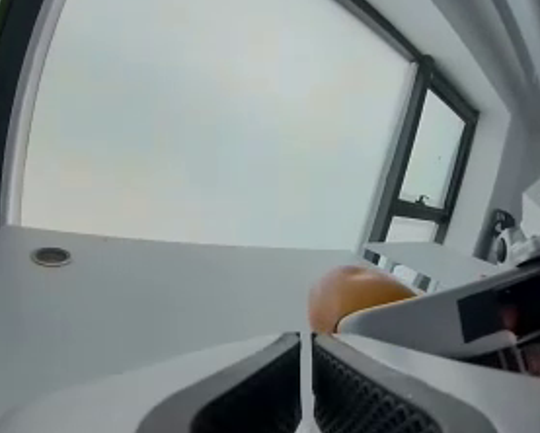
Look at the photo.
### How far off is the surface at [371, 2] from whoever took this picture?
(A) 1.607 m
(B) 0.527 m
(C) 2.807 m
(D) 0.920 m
(D) 0.920 m

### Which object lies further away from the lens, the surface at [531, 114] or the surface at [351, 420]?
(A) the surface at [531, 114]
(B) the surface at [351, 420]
(A) the surface at [531, 114]

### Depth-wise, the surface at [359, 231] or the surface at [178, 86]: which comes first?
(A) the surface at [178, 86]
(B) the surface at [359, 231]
(A) the surface at [178, 86]

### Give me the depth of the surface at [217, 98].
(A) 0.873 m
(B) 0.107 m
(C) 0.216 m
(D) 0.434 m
(A) 0.873 m

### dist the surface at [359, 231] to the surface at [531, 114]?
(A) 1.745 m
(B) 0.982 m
(A) 1.745 m

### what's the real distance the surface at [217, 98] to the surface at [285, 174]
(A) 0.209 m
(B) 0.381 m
(B) 0.381 m

